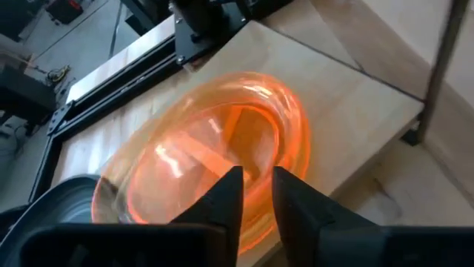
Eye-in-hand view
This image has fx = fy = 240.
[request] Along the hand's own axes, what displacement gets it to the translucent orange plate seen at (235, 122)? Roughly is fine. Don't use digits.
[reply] one centimetre left / zero centimetres up / eight centimetres forward
